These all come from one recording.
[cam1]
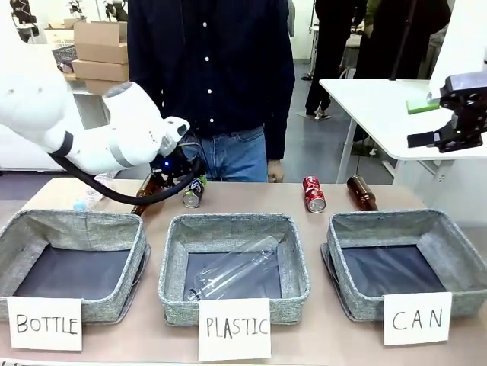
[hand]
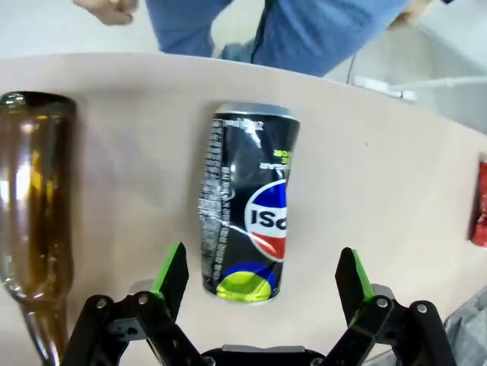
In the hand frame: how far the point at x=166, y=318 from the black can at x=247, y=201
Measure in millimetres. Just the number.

78

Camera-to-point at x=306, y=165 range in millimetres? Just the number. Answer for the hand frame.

206

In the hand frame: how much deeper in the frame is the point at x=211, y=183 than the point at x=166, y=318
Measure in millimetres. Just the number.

70

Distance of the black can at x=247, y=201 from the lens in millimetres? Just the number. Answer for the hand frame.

148

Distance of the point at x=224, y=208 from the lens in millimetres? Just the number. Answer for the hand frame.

152

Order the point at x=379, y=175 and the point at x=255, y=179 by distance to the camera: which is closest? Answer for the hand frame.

point at x=255, y=179

